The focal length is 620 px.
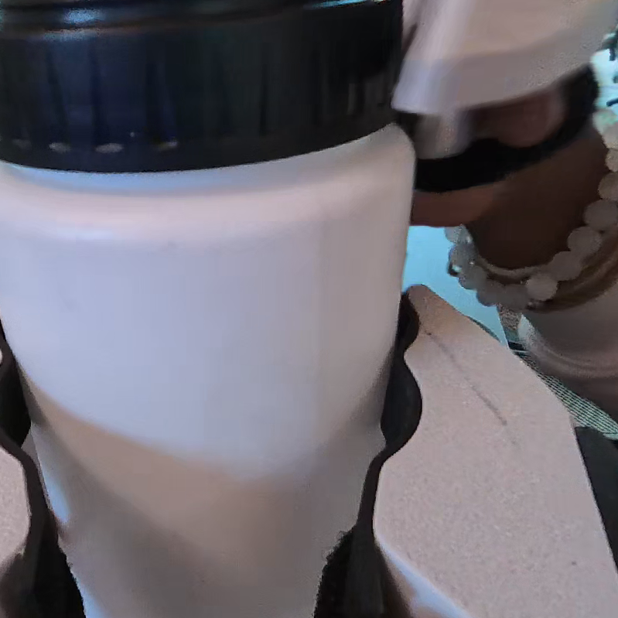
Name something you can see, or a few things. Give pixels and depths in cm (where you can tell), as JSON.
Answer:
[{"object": "white bead bracelet", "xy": [591, 227]}, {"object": "white plastic bottle", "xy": [189, 315], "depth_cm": 7.8}]

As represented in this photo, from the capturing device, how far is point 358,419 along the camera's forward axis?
10.2 cm

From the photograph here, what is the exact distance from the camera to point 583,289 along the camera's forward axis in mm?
284

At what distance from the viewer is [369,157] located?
0.084m

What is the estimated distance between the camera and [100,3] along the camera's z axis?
0.219 feet

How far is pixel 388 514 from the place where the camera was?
76mm

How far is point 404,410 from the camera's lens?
0.328 feet

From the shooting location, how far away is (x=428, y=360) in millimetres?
105

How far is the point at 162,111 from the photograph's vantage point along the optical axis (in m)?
0.069

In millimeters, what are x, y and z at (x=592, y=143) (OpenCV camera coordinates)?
(98, -58, 246)
